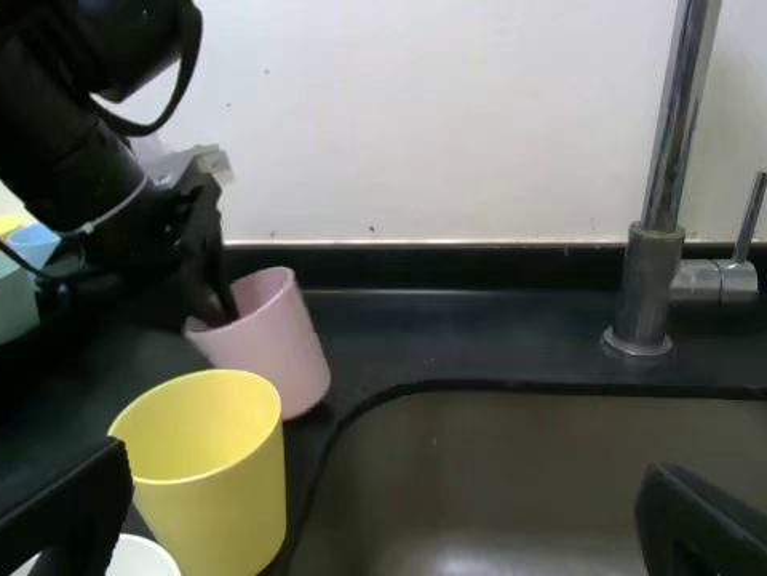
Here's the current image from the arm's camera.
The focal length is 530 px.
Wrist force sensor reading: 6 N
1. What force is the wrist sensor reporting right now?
The wrist sensor is reporting 6 N.
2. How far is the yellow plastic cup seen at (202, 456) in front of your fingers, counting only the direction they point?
12.2 centimeters.
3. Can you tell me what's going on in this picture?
A black robot arm is gripping a tilted pink cup on a dark counter beside a sink, with a yellow cup in front of it and a metal faucet on the right.
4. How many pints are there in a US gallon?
8 pints
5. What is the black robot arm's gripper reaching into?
A pink cup
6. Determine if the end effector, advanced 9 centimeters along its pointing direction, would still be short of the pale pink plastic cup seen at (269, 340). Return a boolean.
True
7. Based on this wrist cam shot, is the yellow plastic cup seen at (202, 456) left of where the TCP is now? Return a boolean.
True
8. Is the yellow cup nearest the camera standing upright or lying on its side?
It is standing upright.
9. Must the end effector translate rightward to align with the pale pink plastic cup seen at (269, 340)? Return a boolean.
False
